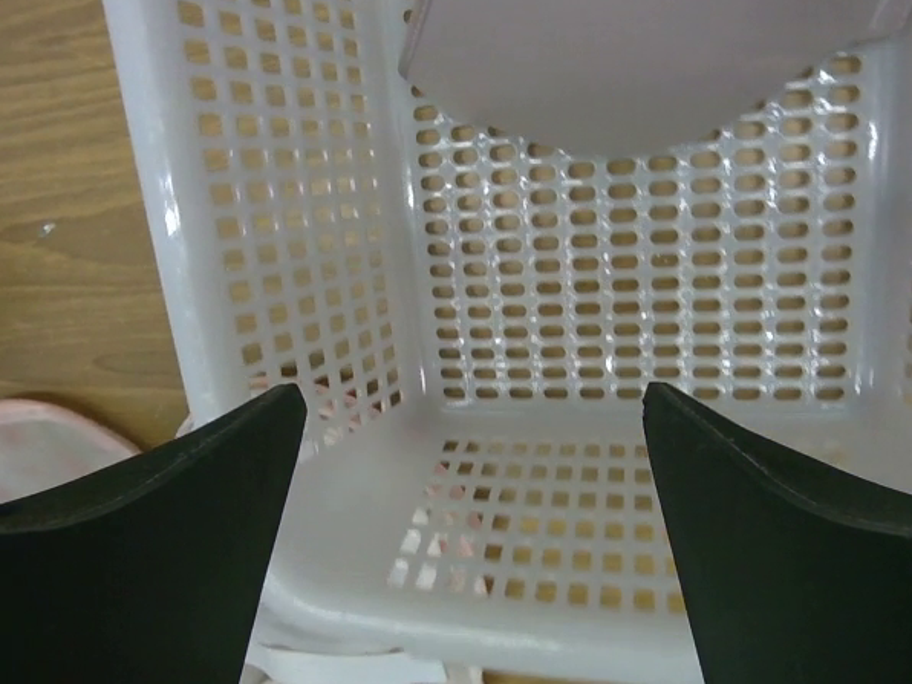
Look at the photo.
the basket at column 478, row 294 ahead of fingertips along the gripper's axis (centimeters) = 10.2
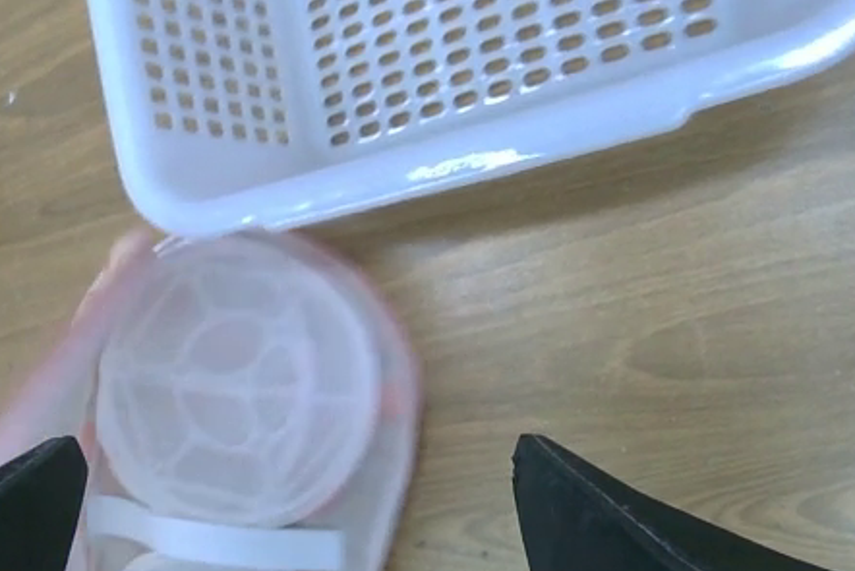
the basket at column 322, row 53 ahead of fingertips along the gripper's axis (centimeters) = 26.9
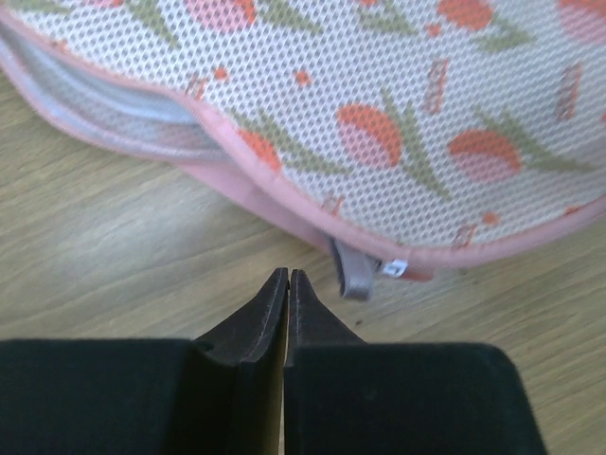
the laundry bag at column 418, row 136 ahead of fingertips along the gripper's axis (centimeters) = 3.9
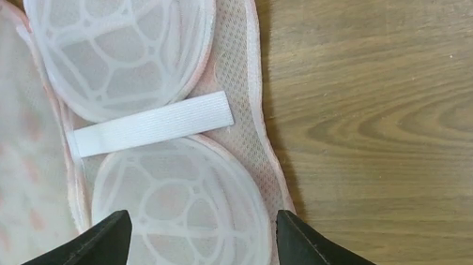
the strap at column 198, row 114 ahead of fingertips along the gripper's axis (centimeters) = 9.8
